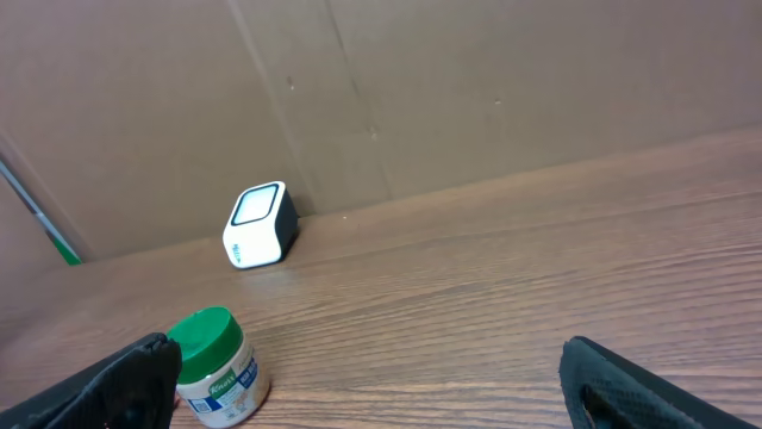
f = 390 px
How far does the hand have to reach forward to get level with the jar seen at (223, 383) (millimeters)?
Approx. 150 mm.
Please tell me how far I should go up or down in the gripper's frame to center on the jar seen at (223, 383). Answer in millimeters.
Move the gripper 180 mm down.
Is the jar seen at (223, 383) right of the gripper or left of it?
I'm going with left.
